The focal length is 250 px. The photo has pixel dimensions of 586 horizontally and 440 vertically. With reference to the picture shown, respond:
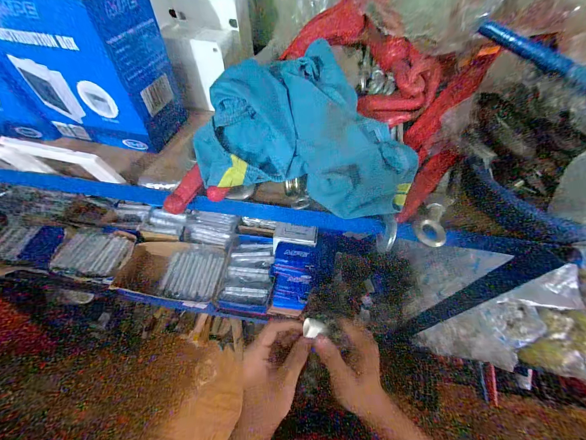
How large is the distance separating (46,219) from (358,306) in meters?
1.006

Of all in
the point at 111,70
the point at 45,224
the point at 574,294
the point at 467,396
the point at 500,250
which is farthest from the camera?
the point at 45,224

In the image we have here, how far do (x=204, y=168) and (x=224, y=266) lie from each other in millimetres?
516

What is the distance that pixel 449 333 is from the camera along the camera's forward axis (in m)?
0.624

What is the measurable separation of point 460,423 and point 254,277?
581 millimetres

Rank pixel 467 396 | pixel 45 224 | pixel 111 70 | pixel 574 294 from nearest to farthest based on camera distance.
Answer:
pixel 111 70 → pixel 467 396 → pixel 574 294 → pixel 45 224

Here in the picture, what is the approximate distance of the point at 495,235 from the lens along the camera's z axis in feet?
0.966

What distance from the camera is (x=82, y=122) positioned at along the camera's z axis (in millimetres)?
323

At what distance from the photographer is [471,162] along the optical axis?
1.030 feet

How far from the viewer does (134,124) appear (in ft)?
1.019

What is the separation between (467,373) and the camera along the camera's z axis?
1.921 ft

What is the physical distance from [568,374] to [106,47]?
3.551ft

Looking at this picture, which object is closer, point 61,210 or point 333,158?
point 333,158

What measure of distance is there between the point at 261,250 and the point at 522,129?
2.080ft

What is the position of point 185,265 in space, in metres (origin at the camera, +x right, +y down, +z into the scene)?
(-0.321, 0.137, 0.741)

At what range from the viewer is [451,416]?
0.551 m

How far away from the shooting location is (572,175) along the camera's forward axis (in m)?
0.249

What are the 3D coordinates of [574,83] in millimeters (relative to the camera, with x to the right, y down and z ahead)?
(285, -138, 250)

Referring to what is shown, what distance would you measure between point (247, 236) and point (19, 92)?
55.4 cm

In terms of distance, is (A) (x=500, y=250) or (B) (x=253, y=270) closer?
(A) (x=500, y=250)

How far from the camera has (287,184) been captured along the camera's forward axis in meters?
0.279

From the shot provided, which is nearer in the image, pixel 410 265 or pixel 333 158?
pixel 333 158

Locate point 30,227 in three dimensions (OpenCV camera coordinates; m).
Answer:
(-0.825, 0.024, 0.776)
